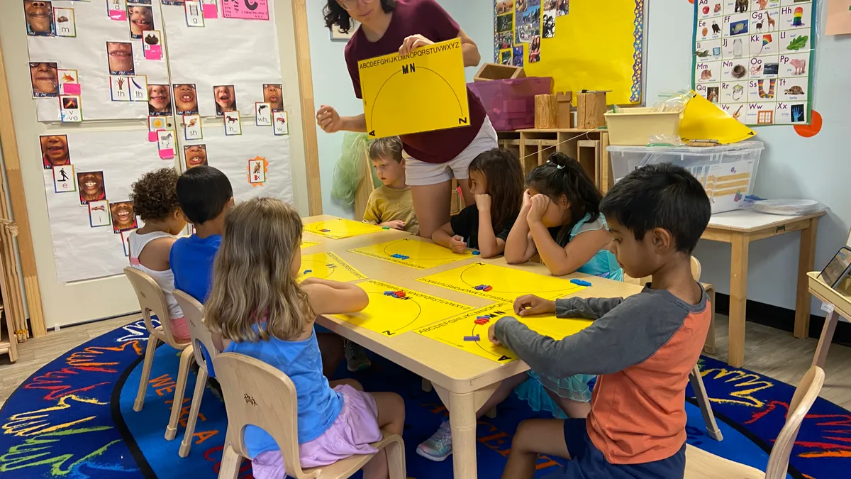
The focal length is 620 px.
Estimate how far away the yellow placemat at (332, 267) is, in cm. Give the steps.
Edges: (297, 276), (367, 277)
Physical size ≈ 22.8 cm
Size in the image = √((367 − 297)² + (277 − 276)²) = 70 px
Distance = focal length × physical size ÷ size in the image = 620 × 22.8 ÷ 70 = 201.9 cm
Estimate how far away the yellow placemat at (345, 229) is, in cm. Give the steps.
Edges: (303, 229), (386, 229)
Physical size ≈ 37.0 cm
Size in the image = 386 − 303 = 83 px
Distance = focal length × physical size ÷ size in the image = 620 × 37.0 ÷ 83 = 276.4 cm
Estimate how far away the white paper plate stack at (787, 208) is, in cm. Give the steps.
Edges: (752, 207), (822, 207)
Physical size ≈ 31.7 cm
Size in the image = 822 − 752 = 70 px
Distance = focal length × physical size ÷ size in the image = 620 × 31.7 ÷ 70 = 280.8 cm
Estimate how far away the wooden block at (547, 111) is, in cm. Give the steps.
Edges: (545, 94), (545, 129)
Physical size ≈ 20.8 cm
Size in the image = 129 − 94 = 35 px
Distance = focal length × physical size ÷ size in the image = 620 × 20.8 ÷ 35 = 368.5 cm
